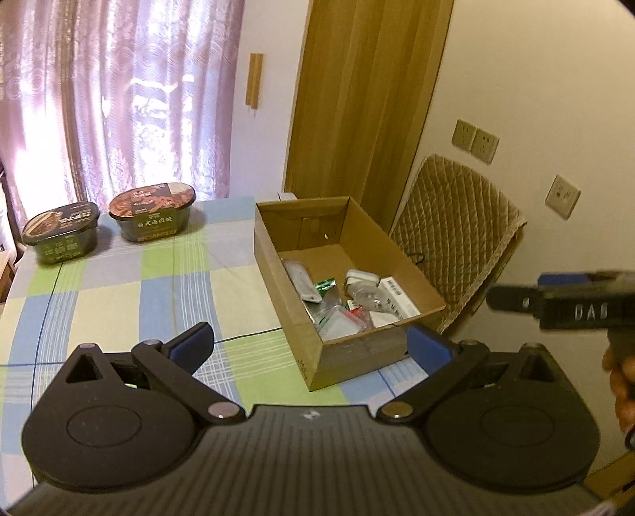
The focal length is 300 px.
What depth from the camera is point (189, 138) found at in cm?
138.3

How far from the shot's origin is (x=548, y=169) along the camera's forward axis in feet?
1.912

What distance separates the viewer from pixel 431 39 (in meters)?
0.727

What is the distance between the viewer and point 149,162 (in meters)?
1.360

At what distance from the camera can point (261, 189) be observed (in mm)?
1080

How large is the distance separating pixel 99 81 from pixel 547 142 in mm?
1751

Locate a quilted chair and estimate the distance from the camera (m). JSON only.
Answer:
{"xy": [453, 234], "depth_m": 0.848}

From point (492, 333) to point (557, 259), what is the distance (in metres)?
0.340

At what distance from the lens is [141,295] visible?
1.623ft

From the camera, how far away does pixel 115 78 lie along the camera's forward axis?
995 mm

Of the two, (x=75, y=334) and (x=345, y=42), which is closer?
(x=75, y=334)

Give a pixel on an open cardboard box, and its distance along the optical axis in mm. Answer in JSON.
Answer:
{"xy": [294, 318], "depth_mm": 421}

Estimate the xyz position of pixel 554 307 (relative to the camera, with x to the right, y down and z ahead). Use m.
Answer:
(0.140, 0.030, 0.129)

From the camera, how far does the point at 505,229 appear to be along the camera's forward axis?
0.679 m

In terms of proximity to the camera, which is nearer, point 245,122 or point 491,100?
point 491,100

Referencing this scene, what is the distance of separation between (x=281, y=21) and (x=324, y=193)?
59.2 centimetres

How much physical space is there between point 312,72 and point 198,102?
88.1 centimetres

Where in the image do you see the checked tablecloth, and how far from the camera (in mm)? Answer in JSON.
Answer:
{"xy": [131, 294], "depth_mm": 490}

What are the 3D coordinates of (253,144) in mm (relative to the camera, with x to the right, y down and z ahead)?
(-237, -434, 1100)

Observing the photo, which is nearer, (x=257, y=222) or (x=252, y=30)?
(x=257, y=222)
